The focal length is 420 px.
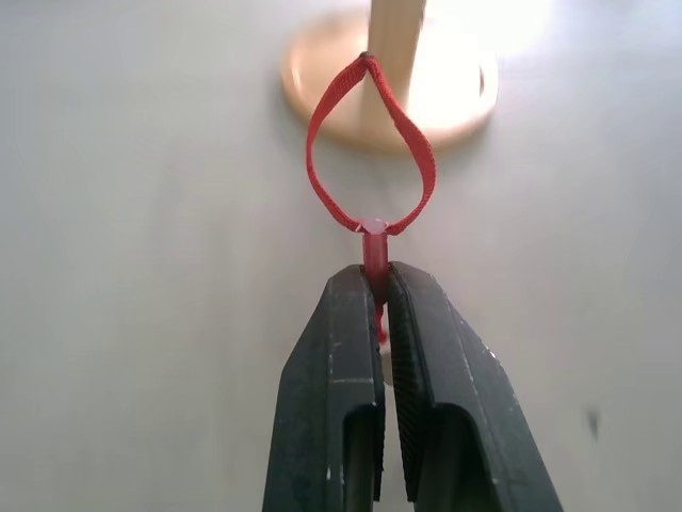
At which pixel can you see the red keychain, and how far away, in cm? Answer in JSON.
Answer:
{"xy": [368, 160], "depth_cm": 22.1}

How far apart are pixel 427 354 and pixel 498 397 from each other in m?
0.012

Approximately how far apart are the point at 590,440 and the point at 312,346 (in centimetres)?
12.5

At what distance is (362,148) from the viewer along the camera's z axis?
22.5 cm

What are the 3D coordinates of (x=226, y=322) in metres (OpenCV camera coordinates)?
(-0.044, 0.025, 0.160)

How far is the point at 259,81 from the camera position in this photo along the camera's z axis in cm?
26.3

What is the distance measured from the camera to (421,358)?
0.065 metres

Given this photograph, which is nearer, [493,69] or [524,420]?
[524,420]

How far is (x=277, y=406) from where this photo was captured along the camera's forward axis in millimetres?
62

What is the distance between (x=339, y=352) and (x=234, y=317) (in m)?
0.104

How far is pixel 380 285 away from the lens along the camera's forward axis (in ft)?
0.302

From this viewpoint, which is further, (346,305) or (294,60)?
(294,60)

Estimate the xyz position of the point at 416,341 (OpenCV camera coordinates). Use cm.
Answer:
(1.2, 1.4, 6.8)

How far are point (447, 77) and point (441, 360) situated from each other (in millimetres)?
235

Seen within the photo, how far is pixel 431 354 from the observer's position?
6.6cm

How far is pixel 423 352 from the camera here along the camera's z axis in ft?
0.217

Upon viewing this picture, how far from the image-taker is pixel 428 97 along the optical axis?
243 millimetres

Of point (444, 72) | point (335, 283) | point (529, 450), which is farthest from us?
point (444, 72)
